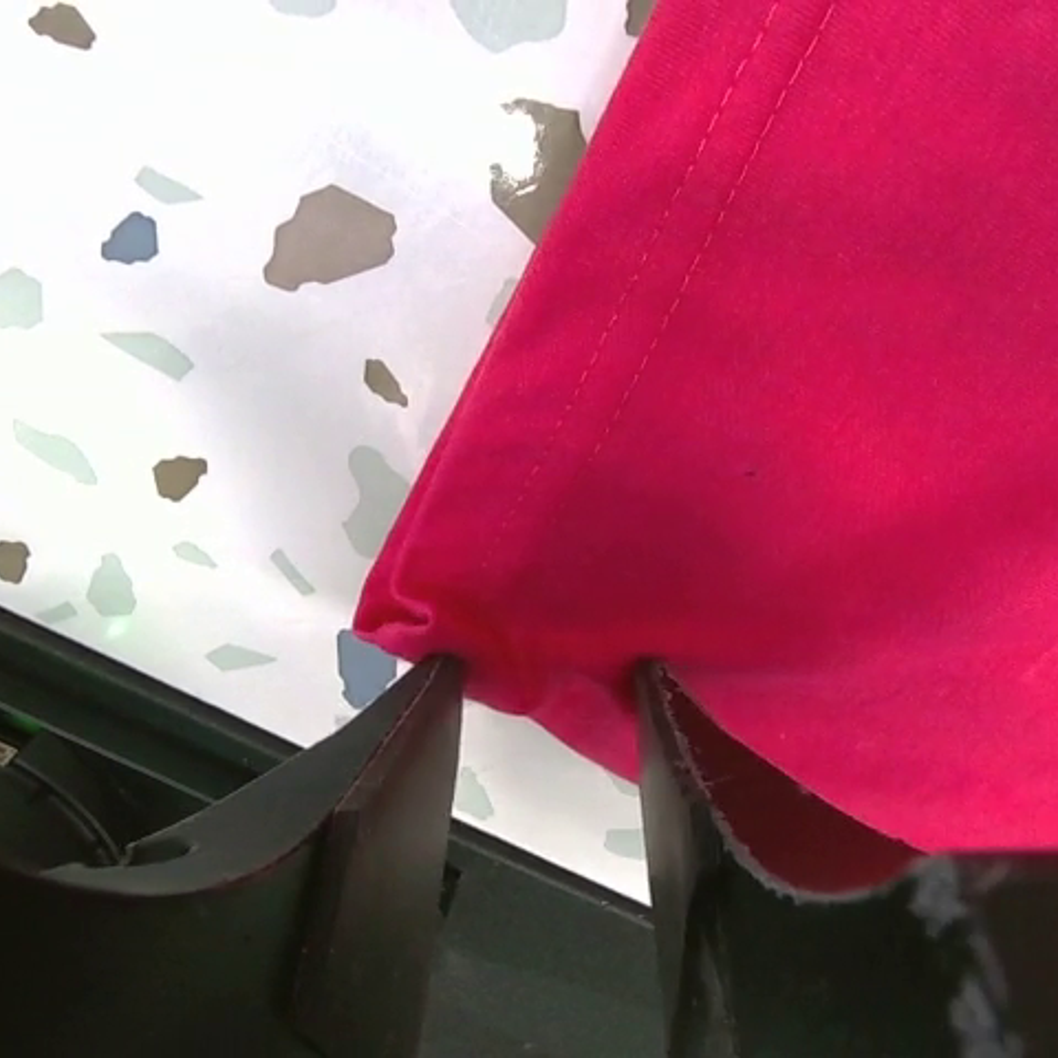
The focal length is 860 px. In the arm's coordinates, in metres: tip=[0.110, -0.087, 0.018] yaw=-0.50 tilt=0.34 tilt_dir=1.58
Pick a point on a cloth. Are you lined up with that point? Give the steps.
Cloth: pixel (869, 413)
Where the gripper would land: (551, 656)
Offset right in the image ≈ 0.047 m
Offset up in the image ≈ 0.050 m
Image right, in the arm's axes = (cos(yaw), sin(yaw)) = (cos(-0.50), sin(-0.50)) = (0.878, -0.479)
Image up, in the arm's axes = (-sin(yaw), cos(yaw)) = (0.479, 0.878)
Move = offset right × image right + offset up × image up = 0.047 × (0.878, -0.479) + 0.050 × (0.479, 0.878) = (0.065, 0.021) m
Goal = tip + move = (0.110, -0.087) + (0.065, 0.021) = (0.175, -0.066) m
Length of the move = √(0.065² + 0.021²) = 0.068 m
Lined up (within 0.02 m)? 0.068 ≥ 0.02, so no
